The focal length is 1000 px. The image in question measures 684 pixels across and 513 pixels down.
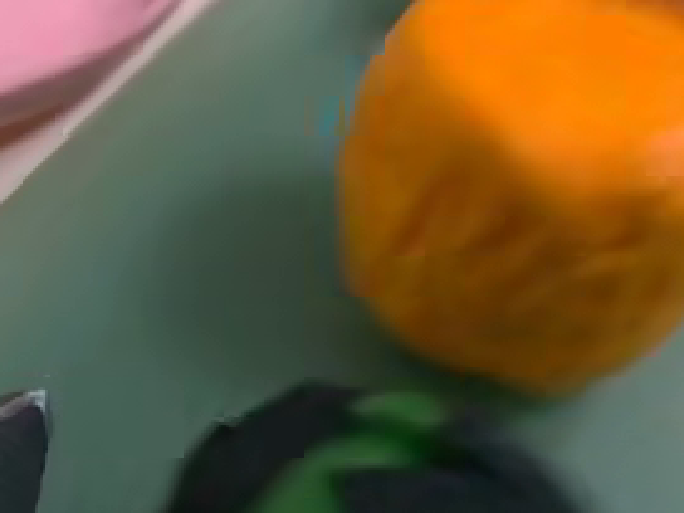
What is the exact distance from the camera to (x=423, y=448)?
0.365 feet

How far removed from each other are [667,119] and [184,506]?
0.093m

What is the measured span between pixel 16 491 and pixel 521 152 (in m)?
0.090

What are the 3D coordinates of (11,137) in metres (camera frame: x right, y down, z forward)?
(-0.071, -0.025, 0.212)

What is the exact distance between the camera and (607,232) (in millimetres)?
150

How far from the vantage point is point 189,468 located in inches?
4.44

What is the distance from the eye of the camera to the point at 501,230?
0.153 metres

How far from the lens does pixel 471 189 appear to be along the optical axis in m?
0.153

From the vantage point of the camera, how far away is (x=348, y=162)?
0.168 m

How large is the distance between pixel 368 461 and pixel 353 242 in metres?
0.069

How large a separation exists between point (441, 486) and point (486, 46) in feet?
0.249

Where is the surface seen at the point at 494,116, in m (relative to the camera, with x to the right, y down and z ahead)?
(0.022, -0.020, 0.149)

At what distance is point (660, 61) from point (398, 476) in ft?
0.287

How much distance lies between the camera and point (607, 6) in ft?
0.551

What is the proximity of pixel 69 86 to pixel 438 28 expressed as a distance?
0.096 meters

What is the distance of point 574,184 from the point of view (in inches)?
5.85

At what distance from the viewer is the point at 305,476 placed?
0.343 ft

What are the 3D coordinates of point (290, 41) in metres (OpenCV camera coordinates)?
(-0.013, -0.052, 0.246)
